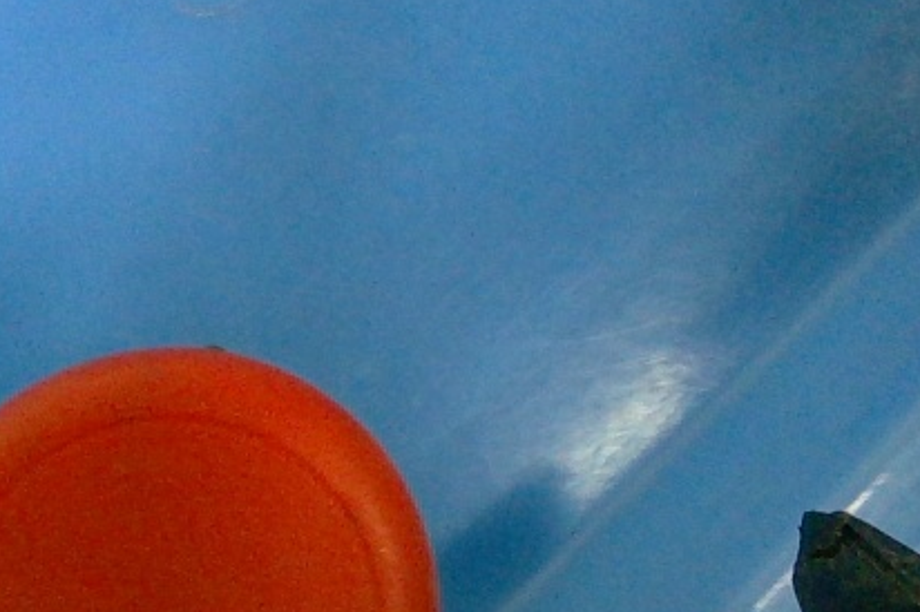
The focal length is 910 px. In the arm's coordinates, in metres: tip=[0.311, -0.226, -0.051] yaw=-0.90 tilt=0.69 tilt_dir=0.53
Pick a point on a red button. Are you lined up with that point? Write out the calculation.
Red button: at (157, 601)
Going straight down, the gripper lands at: (394, 541)
Offset right in the image ≈ -0.026 m
Offset up in the image ≈ 0.001 m
Image right, in the arm's axes = (cos(yaw), sin(yaw)) = (cos(-0.90), sin(-0.90)) = (0.622, -0.783)
Image up, in the arm's axes = (-sin(yaw), cos(yaw)) = (0.783, 0.622)
Move = offset right × image right + offset up × image up = -0.026 × (0.622, -0.783) + 0.001 × (0.783, 0.622) = (-0.015, 0.021) m
Target = tip + move = (0.311, -0.226) + (-0.015, 0.021) = (0.296, -0.205) m
Distance to move = √((-0.015)² + 0.021²) = 0.026 m
Lined up (within 0.02 m)? 0.026 ≥ 0.02, so no
